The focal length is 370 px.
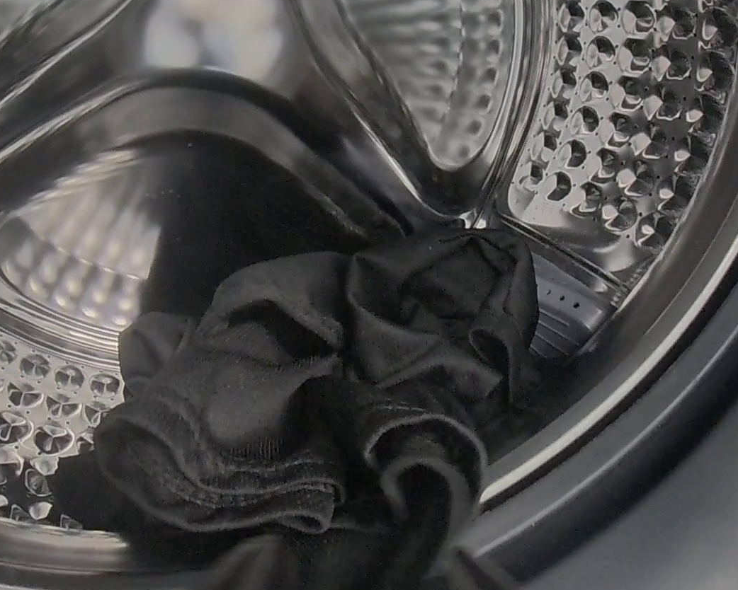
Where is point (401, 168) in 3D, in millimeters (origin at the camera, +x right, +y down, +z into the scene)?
(26, -99, 285)

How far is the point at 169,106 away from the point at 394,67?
0.492 ft

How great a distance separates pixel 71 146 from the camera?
17.8 centimetres

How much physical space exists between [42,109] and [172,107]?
0.081 meters

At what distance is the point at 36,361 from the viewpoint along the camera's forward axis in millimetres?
200

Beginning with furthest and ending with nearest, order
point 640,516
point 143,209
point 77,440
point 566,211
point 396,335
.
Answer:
point 566,211 → point 143,209 → point 77,440 → point 396,335 → point 640,516

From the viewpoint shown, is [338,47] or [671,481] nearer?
[671,481]

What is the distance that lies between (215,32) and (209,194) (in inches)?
4.05

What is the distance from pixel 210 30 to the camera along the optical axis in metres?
0.174

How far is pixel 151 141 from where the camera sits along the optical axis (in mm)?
198

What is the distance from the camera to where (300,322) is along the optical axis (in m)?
0.132

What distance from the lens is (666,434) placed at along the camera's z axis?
0.090m

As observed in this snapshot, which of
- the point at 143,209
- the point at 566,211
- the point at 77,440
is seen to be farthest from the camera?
the point at 566,211

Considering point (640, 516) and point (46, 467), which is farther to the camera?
point (46, 467)

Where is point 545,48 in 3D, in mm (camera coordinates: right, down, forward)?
(146, -206, 261)

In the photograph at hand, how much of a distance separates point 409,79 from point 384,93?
0.027 metres

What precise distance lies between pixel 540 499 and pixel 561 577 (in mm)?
24

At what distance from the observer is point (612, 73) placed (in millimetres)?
222

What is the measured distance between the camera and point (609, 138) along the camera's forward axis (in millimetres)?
237

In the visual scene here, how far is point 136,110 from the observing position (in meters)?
0.183

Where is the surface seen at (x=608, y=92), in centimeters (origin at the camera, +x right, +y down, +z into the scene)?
(17.5, -15.3, 22.9)

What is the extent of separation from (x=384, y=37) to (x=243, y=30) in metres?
0.093

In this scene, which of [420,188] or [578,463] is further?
[420,188]
